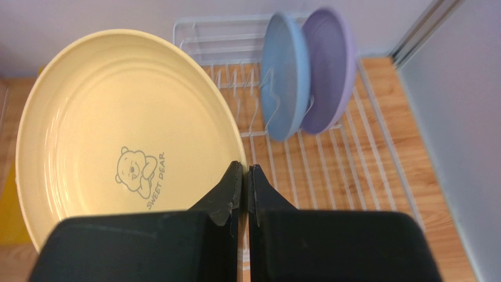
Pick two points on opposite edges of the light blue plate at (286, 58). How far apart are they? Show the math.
Physical size ≈ 16.8 cm
Edge pixels: (283, 140), (287, 17)
Size in the image = √((287 - 283)² + (140 - 17)²) = 123 px
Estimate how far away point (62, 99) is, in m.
0.187
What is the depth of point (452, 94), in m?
0.459
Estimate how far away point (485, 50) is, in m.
0.399
